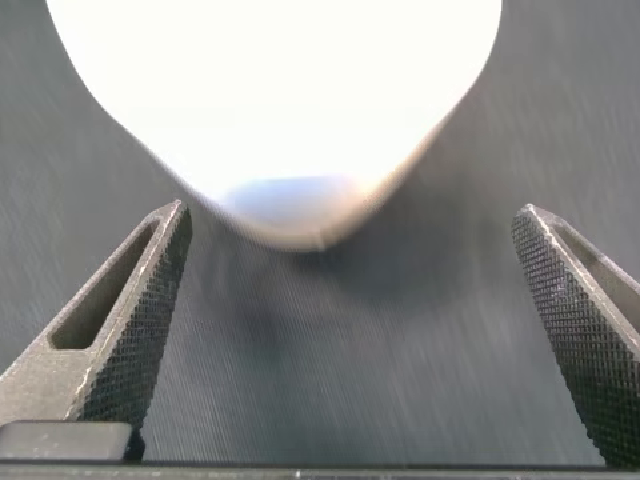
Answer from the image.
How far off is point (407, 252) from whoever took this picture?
~6.4 in
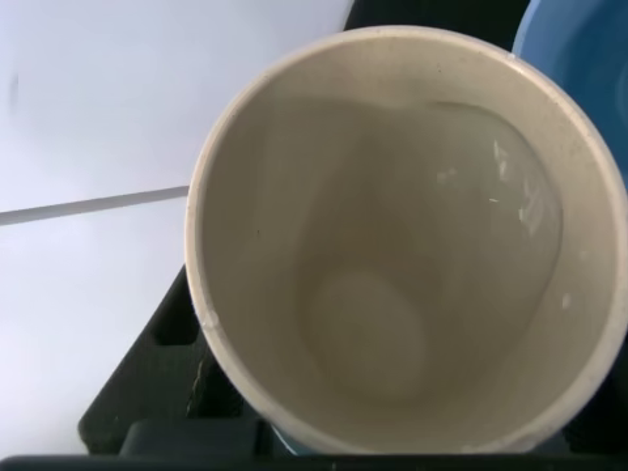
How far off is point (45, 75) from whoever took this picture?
~9.3 in
